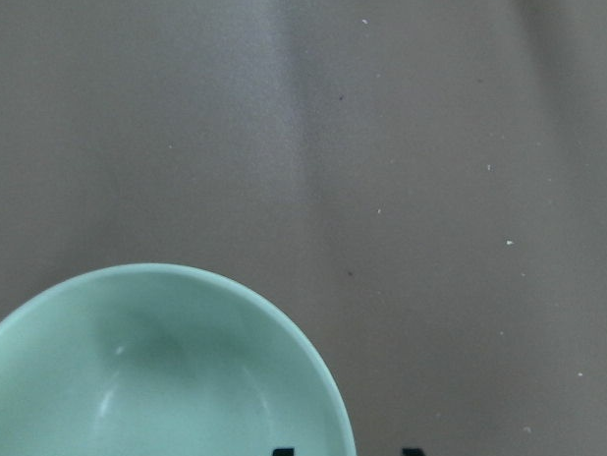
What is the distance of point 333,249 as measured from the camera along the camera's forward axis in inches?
8.22

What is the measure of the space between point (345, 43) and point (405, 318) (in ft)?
0.45

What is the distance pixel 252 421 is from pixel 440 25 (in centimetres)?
20.9

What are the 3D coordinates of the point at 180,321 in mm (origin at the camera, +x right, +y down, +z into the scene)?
(-48, 36, 176)

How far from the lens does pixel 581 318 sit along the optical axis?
0.666ft

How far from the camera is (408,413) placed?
195 mm

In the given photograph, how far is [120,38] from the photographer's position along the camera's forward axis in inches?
9.00

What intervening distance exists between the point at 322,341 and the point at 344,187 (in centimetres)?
7.2

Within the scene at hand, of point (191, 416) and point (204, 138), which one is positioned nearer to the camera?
point (191, 416)

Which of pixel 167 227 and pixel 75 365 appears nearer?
pixel 75 365

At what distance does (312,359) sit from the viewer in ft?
0.48

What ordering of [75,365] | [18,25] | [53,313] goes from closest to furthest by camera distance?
1. [53,313]
2. [75,365]
3. [18,25]

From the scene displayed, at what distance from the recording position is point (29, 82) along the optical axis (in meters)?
0.22

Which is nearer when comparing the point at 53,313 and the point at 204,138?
the point at 53,313

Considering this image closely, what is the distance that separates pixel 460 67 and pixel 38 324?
0.705 feet

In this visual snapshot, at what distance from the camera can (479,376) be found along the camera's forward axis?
198 millimetres

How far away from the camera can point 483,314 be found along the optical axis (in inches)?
8.01

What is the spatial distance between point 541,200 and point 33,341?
0.22m

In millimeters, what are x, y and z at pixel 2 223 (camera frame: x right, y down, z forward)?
(-139, -2, 211)

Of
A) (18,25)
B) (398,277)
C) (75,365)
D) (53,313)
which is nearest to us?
(53,313)

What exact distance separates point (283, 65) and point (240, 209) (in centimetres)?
7.6

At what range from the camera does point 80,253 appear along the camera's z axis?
0.683 ft

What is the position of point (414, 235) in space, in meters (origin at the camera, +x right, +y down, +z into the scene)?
(0.052, 0.003, 0.210)
